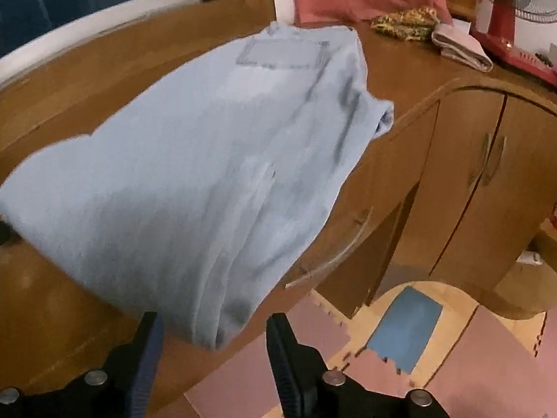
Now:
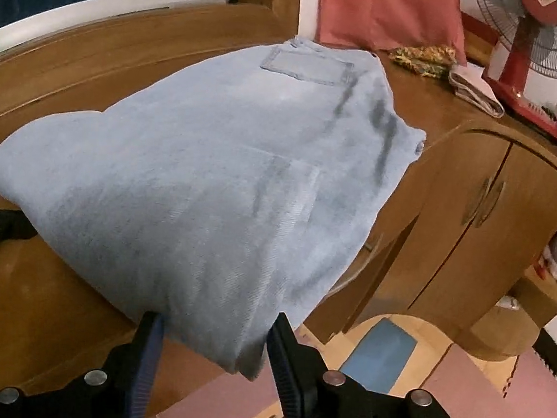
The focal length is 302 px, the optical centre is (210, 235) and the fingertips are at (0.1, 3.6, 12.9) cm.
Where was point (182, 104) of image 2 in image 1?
[162, 114]
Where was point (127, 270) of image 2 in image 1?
[109, 278]
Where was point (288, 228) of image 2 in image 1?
[234, 222]
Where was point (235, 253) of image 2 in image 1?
[191, 251]
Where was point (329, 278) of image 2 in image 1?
[288, 259]
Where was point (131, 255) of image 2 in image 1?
[111, 264]
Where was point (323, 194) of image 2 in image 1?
[282, 182]
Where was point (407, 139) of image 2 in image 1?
[368, 113]
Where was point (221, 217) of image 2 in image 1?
[180, 220]
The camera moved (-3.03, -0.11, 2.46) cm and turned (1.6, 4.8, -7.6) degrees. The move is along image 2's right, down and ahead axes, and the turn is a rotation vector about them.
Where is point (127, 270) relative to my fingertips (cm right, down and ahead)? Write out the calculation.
In image 1: (109, 278)
Lens distortion: small
Corrected for the turn = (109, 278) rotated by (-1.6, -4.8, 7.6) degrees = (74, 272)
Shift in x = 74 − 127 = -53 px
Pixels from centre = 74 − 210 = -136 px
Depth = (focal length × move right − pixels from centre × move ahead) ÷ shift = (302 × (-3.03) − (-136) × 2.46) ÷ (-53) = (-915.06 − (-334.56)) ÷ (-53) = -580.5 ÷ (-53) = 11.0 cm
Right of the camera = (x − centre x) × depth ÷ focal length = (127 − 210) × 11.0 ÷ 302 = -3.0 cm
Down from the camera = (y − centre y) × depth ÷ focal length = (270 − 235) × 11.0 ÷ 302 = 1.3 cm
Offset = (right, down, depth) − fingertips = (-3.0, 1.3, 11.0) − (0.1, 3.6, 12.9) = (-3.1, -2.3, -1.9) cm
Between the fingers? no
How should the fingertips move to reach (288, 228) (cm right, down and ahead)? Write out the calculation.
In image 1: (234, 222)
Lens distortion: small
Corrected for the turn = (234, 222) rotated by (-1.6, -4.8, 7.6) degrees = (210, 232)
Shift in x = 210 − 288 = -78 px
Pixels from centre = 210 − 210 = 0 px
Depth = (focal length × move right − pixels from centre × move ahead) ÷ shift = (302 × (-3.03) − 0 × 2.46) ÷ (-78) = (-915.06 − 0) ÷ (-78) = -915.06 ÷ (-78) = 11.7 cm
Right of the camera = (x − centre x) × depth ÷ focal length = (288 − 210) × 11.7 ÷ 302 = 3.0 cm
Down from the camera = (y − centre y) × depth ÷ focal length = (228 − 235) × 11.7 ÷ 302 = -0.3 cm
Offset = (right, down, depth) − fingertips = (3.0, -0.3, 11.7) − (0.1, 3.6, 12.9) = (2.9, -3.9, -1.2) cm
Between the fingers? no
